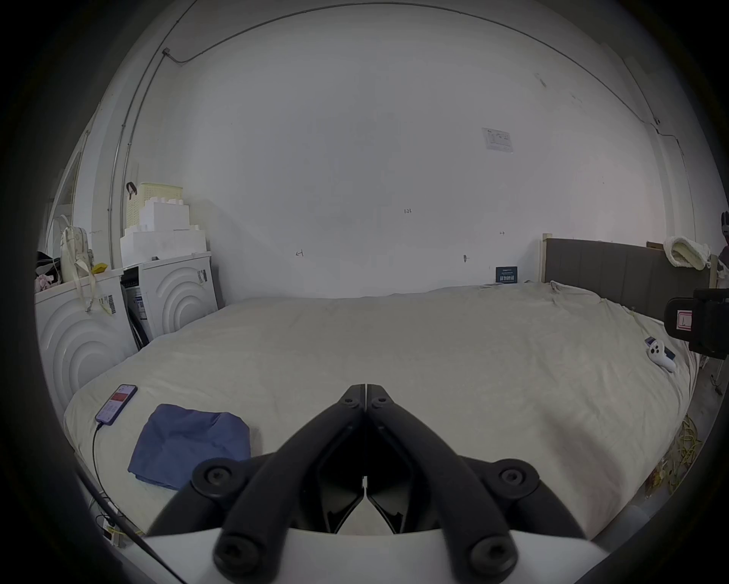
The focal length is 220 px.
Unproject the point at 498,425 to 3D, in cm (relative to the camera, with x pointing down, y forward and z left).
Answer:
(22.0, 26.7, -22.1)

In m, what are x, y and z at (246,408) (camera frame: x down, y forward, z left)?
(0.225, 0.341, 0.231)

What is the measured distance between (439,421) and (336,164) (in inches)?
50.08

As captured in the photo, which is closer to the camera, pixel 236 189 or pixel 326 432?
pixel 326 432

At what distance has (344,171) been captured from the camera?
1.10 metres

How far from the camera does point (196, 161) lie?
1.08 m

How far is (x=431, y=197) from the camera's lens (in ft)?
3.67

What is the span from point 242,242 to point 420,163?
1196 mm

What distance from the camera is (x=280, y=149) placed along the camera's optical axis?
1077 millimetres

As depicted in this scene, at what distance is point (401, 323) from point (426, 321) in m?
0.09

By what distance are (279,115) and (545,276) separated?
2.02 m

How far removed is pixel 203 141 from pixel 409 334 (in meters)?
1.90

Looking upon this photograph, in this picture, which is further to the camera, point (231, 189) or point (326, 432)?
point (231, 189)

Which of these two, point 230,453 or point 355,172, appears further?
point 355,172

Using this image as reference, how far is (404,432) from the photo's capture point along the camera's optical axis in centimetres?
6.7

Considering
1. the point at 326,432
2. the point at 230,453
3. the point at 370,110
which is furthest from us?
the point at 370,110

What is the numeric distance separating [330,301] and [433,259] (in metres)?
0.63

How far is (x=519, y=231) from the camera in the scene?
3.696ft

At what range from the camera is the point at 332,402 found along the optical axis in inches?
14.63

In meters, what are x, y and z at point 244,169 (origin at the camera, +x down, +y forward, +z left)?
(-0.797, 1.107, 0.781)

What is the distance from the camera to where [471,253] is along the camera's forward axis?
1179mm

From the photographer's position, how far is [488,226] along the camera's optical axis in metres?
1.14

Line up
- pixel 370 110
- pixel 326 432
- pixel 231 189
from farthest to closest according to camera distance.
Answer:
pixel 231 189 → pixel 370 110 → pixel 326 432
